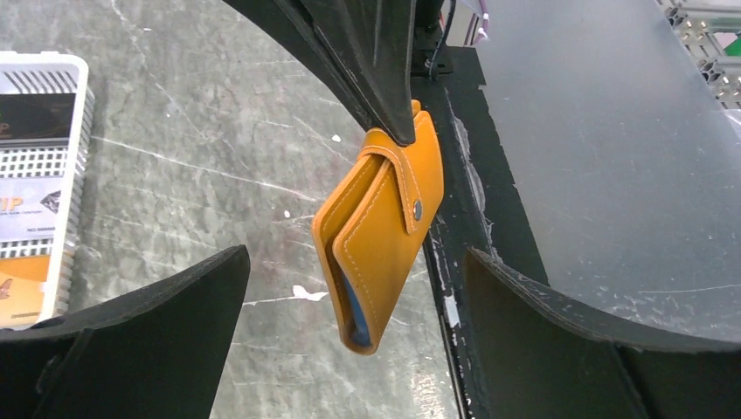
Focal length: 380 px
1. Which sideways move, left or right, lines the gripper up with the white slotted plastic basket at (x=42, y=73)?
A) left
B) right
A) left
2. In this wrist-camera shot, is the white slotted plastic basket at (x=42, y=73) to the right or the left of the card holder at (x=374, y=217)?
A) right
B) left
B) left
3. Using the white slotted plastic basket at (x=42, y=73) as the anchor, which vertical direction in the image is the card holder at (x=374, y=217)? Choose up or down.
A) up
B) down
B) down
